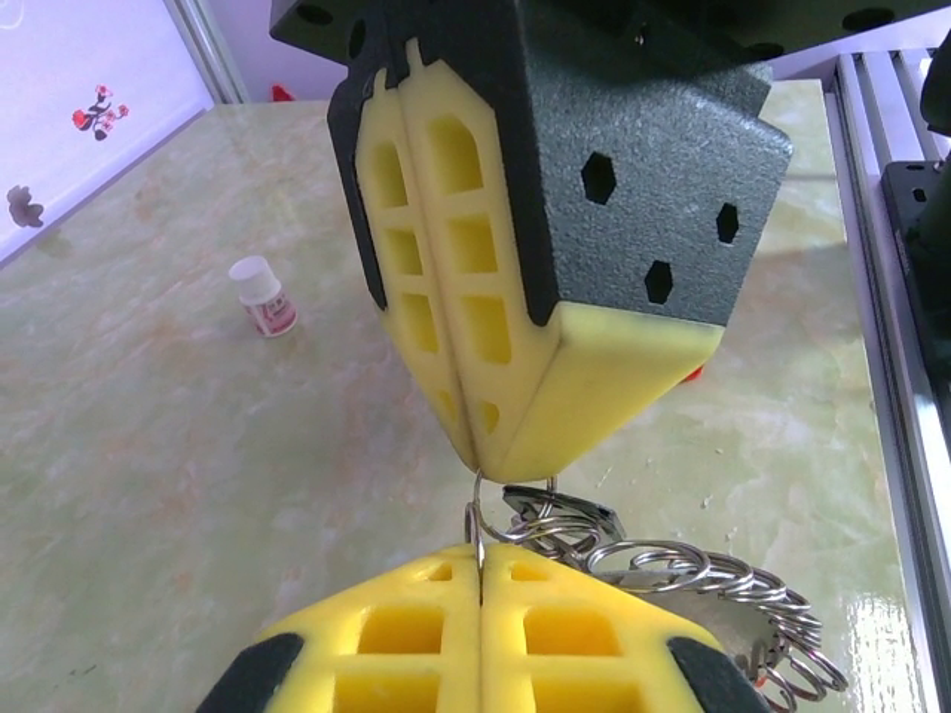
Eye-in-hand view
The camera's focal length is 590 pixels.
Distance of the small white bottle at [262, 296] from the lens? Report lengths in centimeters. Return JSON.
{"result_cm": 38.3}
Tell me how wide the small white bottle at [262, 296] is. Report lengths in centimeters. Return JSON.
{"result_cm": 2.7}
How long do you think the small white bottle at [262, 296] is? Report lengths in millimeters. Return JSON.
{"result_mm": 55}
